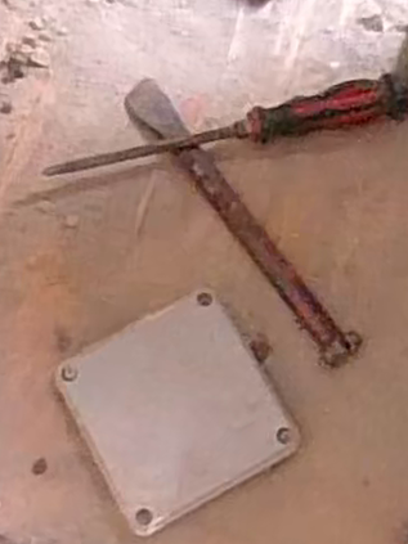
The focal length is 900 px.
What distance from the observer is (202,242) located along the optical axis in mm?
539

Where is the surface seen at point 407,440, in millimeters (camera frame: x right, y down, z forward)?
(117, 97, 533)

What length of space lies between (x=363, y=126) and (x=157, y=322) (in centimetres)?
17.5

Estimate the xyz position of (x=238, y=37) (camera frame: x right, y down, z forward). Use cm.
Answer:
(2.2, -14.6, 55.7)

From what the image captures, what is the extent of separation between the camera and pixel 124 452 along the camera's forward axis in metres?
0.497

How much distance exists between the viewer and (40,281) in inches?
21.24

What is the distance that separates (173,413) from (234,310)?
0.239ft

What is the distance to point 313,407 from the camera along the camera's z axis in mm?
532

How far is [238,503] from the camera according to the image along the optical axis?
52.5 cm

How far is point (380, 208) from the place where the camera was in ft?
1.824

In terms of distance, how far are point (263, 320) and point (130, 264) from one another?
0.086m

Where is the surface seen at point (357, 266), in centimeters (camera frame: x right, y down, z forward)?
(9.1, -0.3, 54.4)

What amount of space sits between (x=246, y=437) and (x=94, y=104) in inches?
8.69

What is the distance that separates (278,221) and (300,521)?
17.5 cm

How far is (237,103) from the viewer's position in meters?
0.554

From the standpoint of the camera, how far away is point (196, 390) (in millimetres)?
507

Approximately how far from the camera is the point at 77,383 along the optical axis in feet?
1.638

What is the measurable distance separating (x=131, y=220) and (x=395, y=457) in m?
0.207
